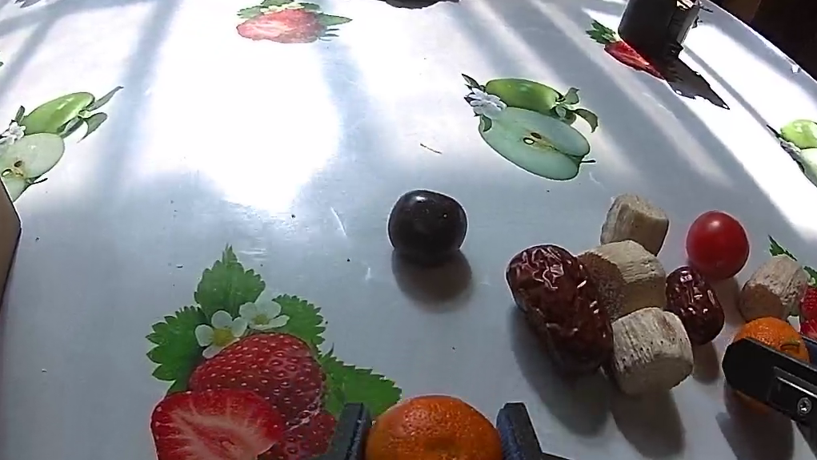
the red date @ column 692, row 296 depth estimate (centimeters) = 16.6
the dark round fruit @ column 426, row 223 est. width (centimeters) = 2.6
